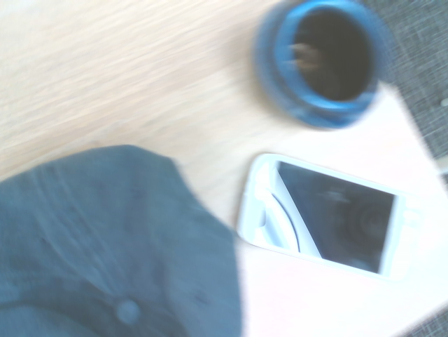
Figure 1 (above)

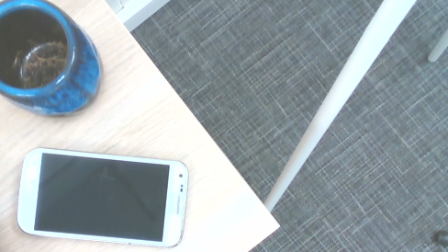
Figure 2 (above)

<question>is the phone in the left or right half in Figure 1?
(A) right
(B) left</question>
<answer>A</answer>
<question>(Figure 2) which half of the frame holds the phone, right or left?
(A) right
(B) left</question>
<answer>B</answer>
